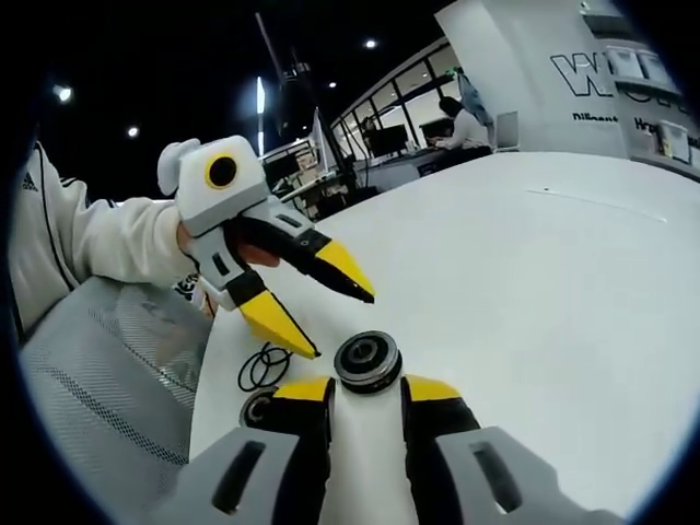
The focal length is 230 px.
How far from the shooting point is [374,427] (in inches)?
4.13

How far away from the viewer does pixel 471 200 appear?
371 millimetres

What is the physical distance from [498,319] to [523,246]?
0.109 metres

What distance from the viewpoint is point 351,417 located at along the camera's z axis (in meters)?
0.115

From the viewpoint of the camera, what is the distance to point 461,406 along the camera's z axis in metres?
0.073

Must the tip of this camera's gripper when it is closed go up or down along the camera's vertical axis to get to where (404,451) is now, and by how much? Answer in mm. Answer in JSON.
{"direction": "down", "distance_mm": 29}

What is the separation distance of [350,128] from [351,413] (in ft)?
19.316

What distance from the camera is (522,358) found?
0.104 metres

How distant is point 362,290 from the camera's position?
0.465ft

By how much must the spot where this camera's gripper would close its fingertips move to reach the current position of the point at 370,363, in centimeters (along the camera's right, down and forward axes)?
(0.1, -0.6, 0.2)

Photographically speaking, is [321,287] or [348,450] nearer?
[348,450]

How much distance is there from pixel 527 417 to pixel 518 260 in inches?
5.90

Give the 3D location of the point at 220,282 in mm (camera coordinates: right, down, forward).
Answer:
(-91, 9, 129)

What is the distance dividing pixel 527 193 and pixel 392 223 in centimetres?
25.9

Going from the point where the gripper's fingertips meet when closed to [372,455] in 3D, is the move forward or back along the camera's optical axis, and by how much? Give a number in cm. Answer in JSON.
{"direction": "back", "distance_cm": 3.6}

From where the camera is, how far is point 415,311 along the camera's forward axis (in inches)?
7.15

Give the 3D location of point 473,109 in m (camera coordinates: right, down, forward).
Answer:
(1.084, -1.549, 1.676)

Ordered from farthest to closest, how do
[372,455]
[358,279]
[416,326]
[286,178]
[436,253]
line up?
[286,178] → [436,253] → [416,326] → [358,279] → [372,455]

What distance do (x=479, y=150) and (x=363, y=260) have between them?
2009 millimetres

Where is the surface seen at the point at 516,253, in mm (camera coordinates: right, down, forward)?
(153, -15, 192)

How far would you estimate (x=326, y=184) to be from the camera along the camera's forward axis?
0.760 meters

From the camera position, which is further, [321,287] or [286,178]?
[286,178]

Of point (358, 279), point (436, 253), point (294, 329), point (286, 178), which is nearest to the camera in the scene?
point (294, 329)

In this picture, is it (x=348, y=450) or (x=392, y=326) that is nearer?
(x=348, y=450)

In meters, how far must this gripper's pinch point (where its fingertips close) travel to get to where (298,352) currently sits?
0.043

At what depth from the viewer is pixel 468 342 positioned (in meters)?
0.133

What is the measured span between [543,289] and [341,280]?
0.154m
